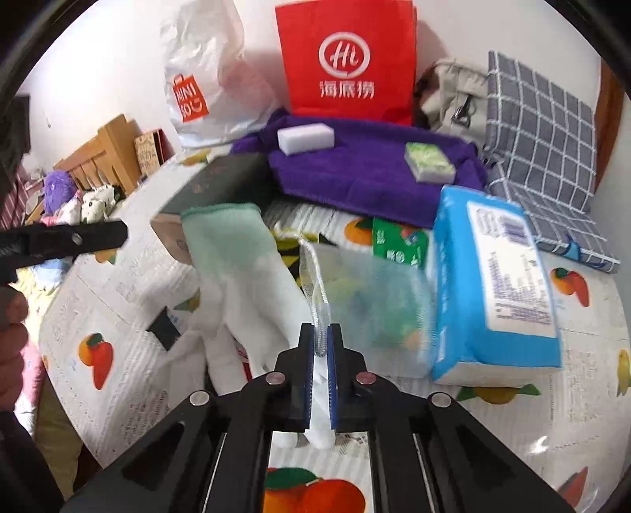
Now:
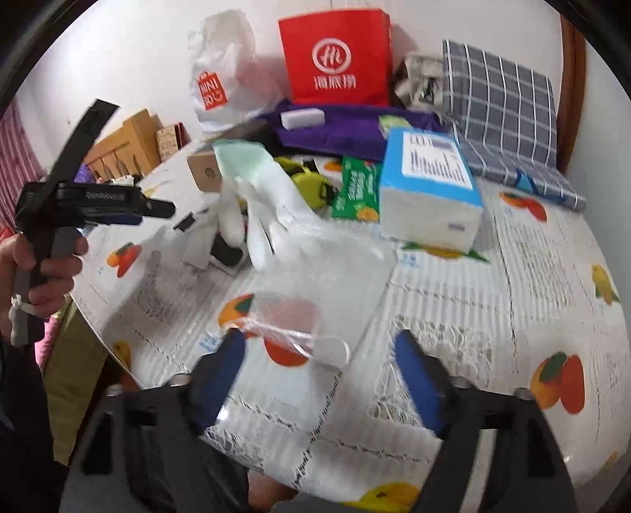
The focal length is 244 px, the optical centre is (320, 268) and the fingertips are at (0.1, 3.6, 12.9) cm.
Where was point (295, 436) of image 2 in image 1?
out of view
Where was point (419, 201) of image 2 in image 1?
[500, 368]
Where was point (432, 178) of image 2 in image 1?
[520, 330]
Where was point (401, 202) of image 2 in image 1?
[477, 370]
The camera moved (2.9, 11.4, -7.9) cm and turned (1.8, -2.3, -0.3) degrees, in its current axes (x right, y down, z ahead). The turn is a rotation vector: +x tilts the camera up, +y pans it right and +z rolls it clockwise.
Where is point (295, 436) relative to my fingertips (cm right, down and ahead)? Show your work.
Match in image 1: out of view, so can't triangulate
Depth by eye ≈ 12.1 cm
Right of the camera ≈ -1.5 cm
Down from the camera ≈ 10.1 cm
From the fingertips = (right, down, depth) - fingertips = (-1.5, 10.1, 12.1) - (0.1, 3.6, 12.9) = (-1.6, 6.5, -0.8) cm
Between the fingers? no
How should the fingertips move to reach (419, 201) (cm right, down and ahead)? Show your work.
Match in image 1: (500, 368)
Lens distortion: too large to triangulate
Depth by eye ≈ 17.5 cm
Right of the camera ≈ 7.8 cm
Down from the camera ≈ -5.3 cm
From the fingertips = (right, down, depth) - fingertips = (7.8, -5.3, 17.5) - (0.1, 3.6, 12.9) = (7.7, -8.9, 4.6) cm
Between the fingers? no
